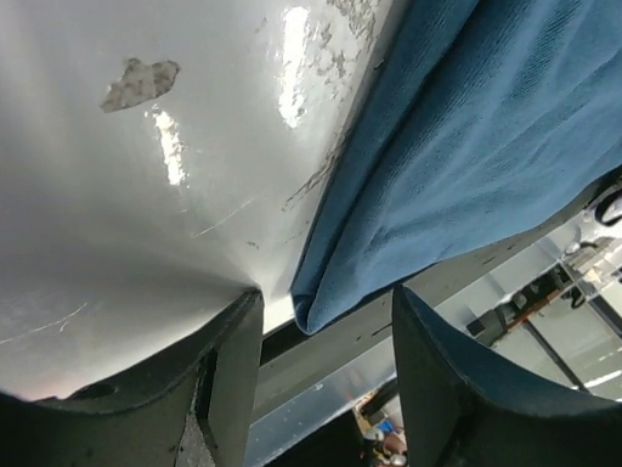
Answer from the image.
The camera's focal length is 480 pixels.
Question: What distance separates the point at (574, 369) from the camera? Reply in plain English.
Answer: Measured from the camera, the point at (574, 369) is 399.0 cm away.

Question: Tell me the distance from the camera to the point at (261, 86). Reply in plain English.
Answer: The camera depth at the point at (261, 86) is 7.9 cm.

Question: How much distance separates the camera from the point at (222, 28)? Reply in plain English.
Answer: Looking through the camera, the point at (222, 28) is about 6.5 cm away.

